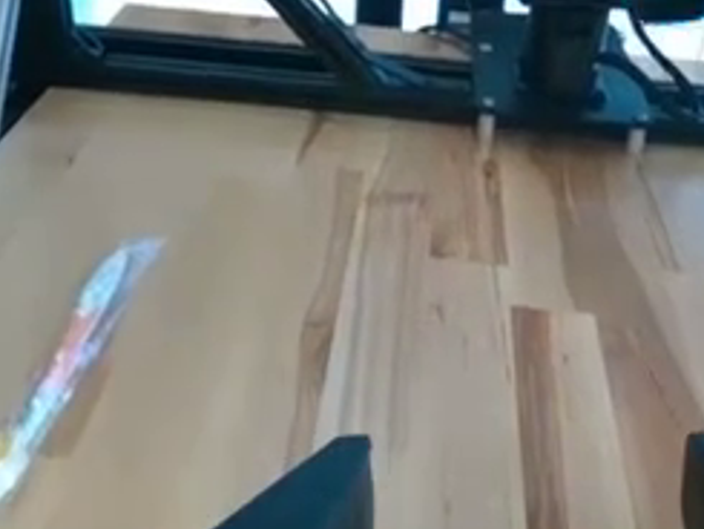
How far is the point at <110, 194> away from the point at <352, 343>? [cm] Leave out the unit. 19.4
please estimate depth for the point at <231, 38>
[cm] Leave out the unit. 72.2
I want to know how far the point at <659, 242> is from the camera. [cm] Leave out the unit. 53.7
If I'm looking through this camera, how far away is the point at <208, 309>? [cm] Leave out the unit. 46.5
Quick one: the point at <110, 194> or the point at <544, 412>, which is farther out from the camera? point at <110, 194>
Give the depth of the point at <403, 4> relative to the camera. [cm] Leave out the unit. 100.7
Tell me how far into the scene the point at <352, 343> sits, measured from the camera. [cm] Leave out the unit. 44.5
Compute the norm of the vector from the point at <544, 412> to the point at <659, 242>. [cm] Leave out the unit. 17.8
